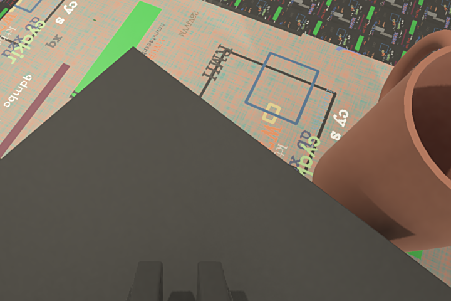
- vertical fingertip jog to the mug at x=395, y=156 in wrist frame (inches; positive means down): -1.8
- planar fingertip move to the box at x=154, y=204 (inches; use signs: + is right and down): [-0.5, -0.8]
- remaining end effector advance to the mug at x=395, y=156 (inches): 1.1
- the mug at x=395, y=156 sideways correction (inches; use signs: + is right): 3.7
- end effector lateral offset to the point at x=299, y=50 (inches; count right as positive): 4.1
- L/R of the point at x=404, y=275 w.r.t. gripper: right
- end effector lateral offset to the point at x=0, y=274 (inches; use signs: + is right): -3.1
